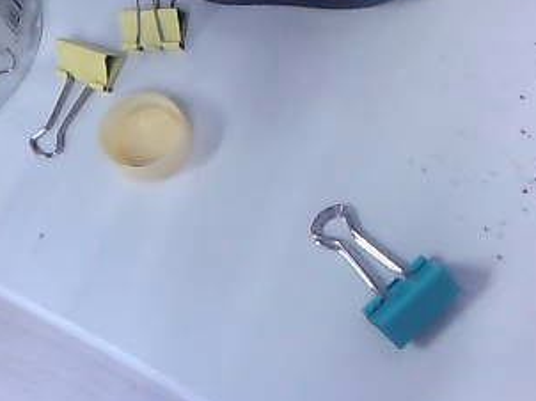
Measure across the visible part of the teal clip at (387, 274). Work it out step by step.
Actual size: about 5.1 cm
Edges: (323, 209), (434, 321)
Apparent size = sqrt((434 - 323)^2 + (321 - 209)^2) = 158 px
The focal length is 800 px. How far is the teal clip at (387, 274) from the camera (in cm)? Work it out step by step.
Distance = focal length * actual size / apparent size = 800 * 5.1 / 158 = 25.8 cm
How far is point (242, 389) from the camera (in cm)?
25.2
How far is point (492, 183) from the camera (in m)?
0.259
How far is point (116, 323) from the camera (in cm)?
27.4
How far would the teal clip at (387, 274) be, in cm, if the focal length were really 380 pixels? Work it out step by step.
Distance = focal length * actual size / apparent size = 380 * 5.1 / 158 = 12.3 cm
